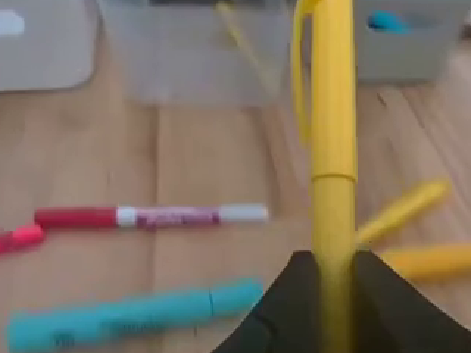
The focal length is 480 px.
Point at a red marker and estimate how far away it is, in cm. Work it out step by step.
Position in the image: (118, 216)
Opposite edges: (34, 219), (268, 215)
Span in pixels = sqrt((268 - 34)^2 + (219 - 215)^2) = 234 px
True span ≈ 13.6 cm
Distance from the camera = focal length * true span / span in pixels = 480 * 13.6 / 234 = 27.9 cm
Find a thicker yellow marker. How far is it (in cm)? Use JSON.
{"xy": [324, 0], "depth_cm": 11.8}
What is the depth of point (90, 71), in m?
0.385
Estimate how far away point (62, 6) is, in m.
0.330
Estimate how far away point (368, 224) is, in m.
0.295
